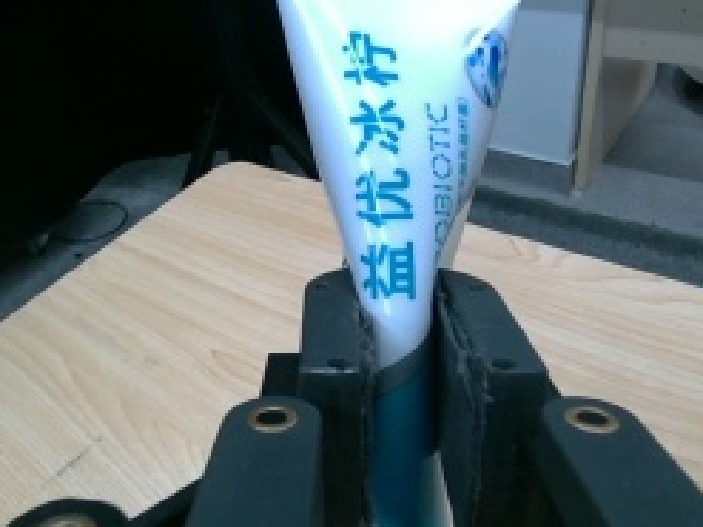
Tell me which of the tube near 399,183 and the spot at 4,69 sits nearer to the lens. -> The tube near 399,183.
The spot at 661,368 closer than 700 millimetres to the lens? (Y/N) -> Y.
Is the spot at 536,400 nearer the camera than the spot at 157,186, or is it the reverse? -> The spot at 536,400.
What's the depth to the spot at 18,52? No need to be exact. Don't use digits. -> One thousand three hundred thirty-five millimetres.
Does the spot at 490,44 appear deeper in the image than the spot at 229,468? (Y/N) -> Y.
